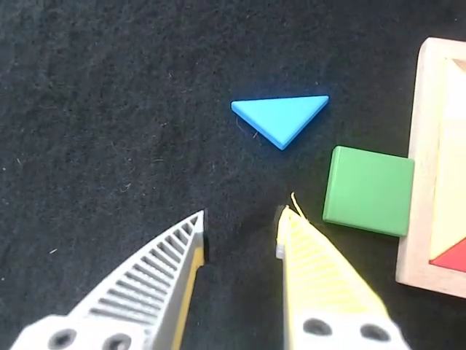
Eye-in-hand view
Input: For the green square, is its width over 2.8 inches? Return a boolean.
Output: false
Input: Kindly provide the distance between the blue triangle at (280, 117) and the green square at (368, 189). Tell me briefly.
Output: About 2.1 inches, straight-line.
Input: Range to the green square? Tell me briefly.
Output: Estimated at 5.8 inches.
